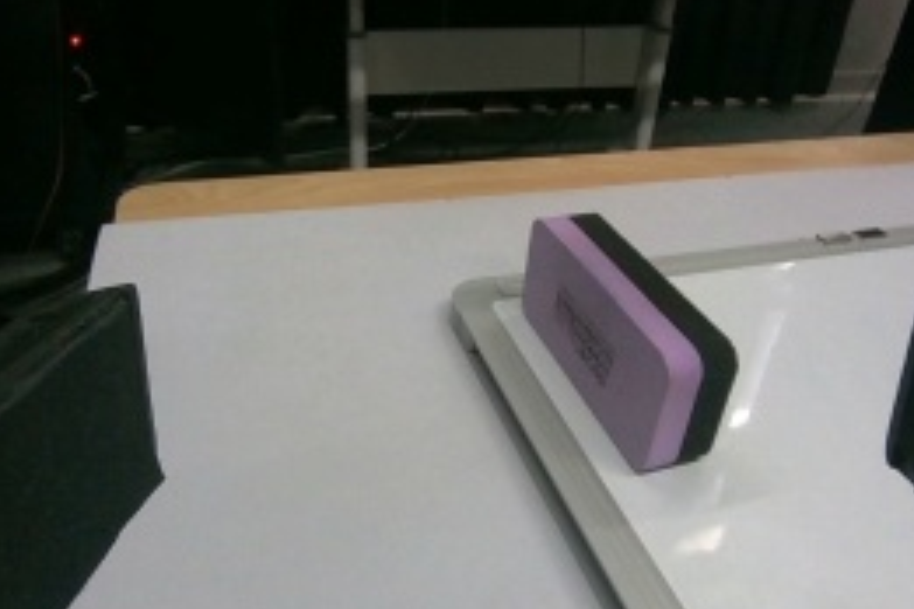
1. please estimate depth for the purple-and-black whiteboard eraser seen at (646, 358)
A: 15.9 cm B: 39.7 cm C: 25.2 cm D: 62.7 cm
C
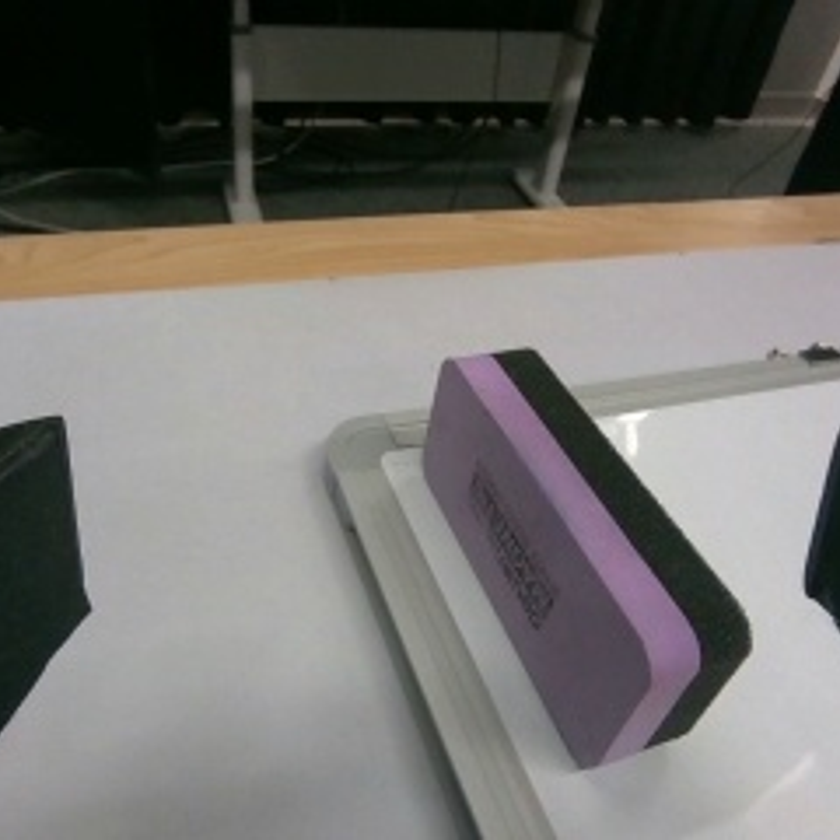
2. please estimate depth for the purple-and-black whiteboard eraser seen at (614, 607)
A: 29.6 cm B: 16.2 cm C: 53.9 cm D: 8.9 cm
B
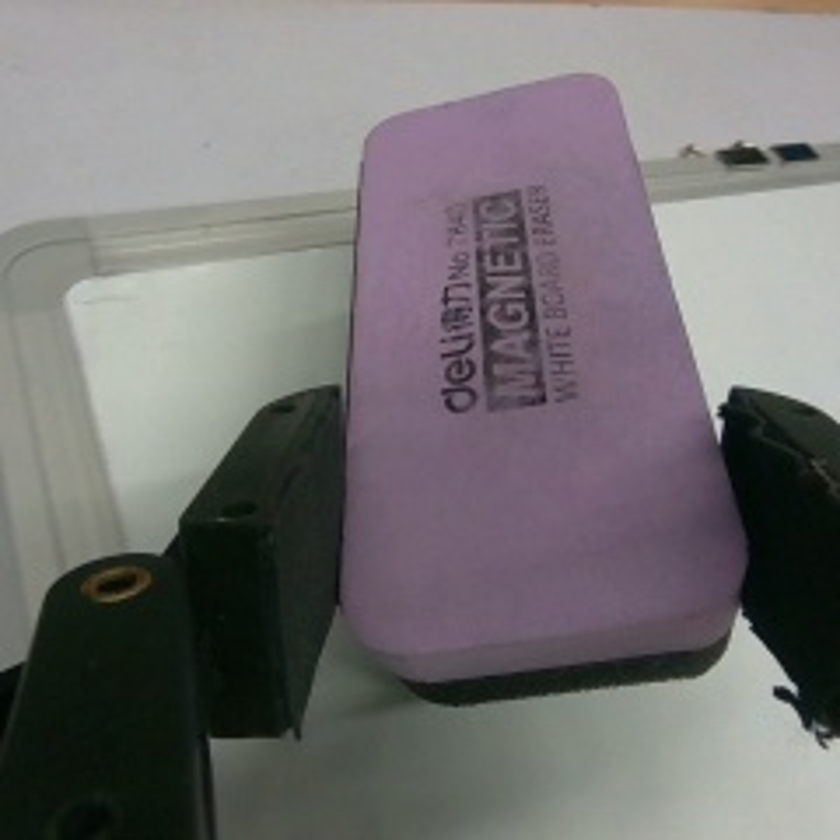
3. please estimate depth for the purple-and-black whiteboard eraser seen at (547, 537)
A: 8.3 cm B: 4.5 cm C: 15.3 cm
A
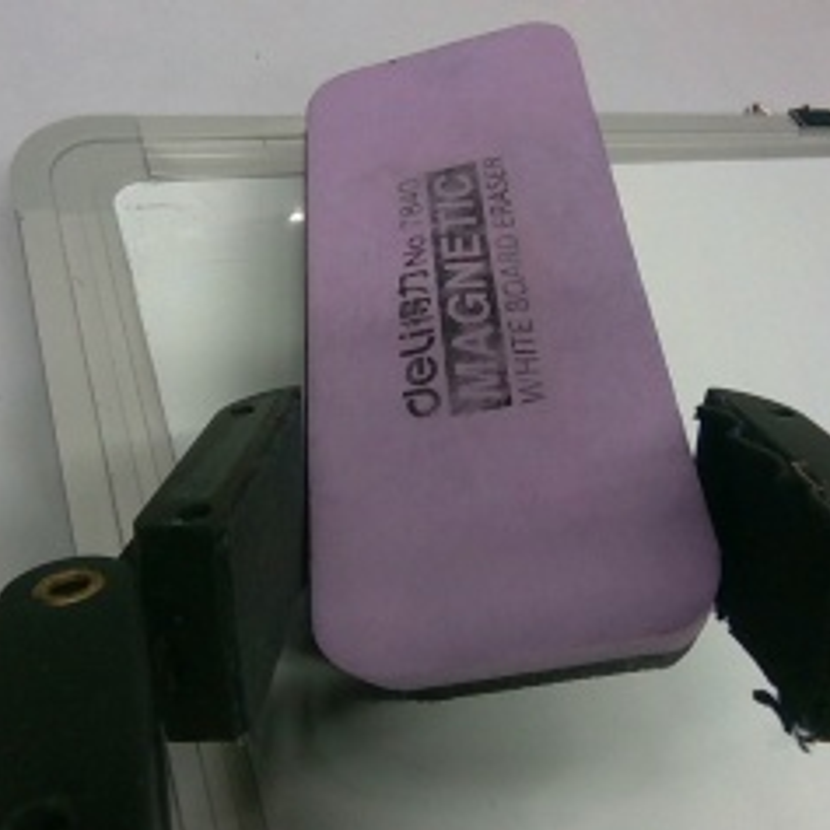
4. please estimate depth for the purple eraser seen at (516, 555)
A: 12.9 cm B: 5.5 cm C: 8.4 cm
C
